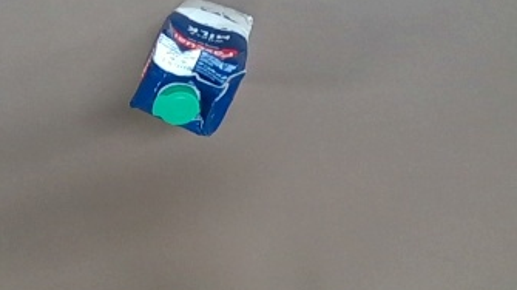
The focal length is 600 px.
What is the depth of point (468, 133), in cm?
64.7
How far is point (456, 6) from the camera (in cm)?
61.6
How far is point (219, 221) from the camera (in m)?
0.681
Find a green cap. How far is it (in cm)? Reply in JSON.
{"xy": [176, 101], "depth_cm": 44.9}
